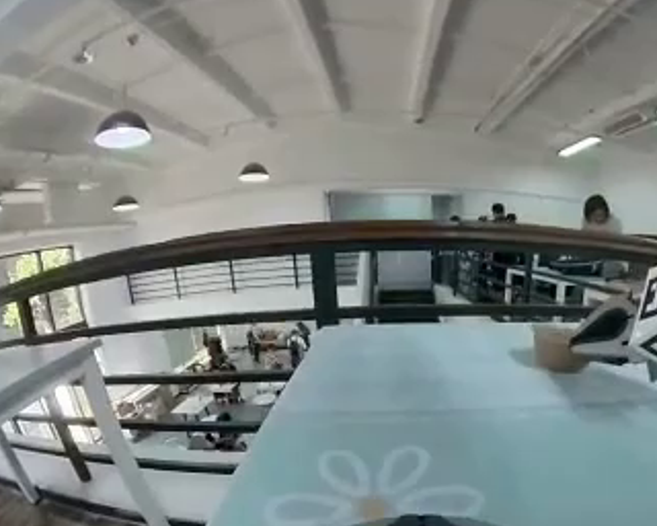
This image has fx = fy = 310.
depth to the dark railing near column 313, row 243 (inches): 32.7
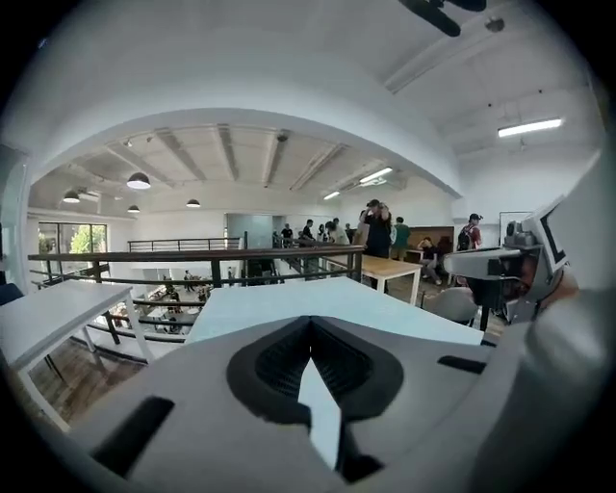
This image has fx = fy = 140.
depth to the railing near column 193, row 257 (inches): 35.2
